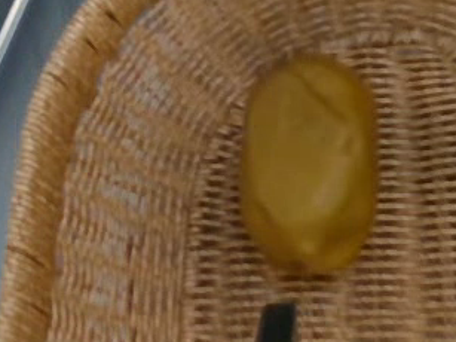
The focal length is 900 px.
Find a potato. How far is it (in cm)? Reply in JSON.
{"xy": [309, 167], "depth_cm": 33.0}
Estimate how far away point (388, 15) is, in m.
0.410
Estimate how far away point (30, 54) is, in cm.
61.2
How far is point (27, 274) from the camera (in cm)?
32.8
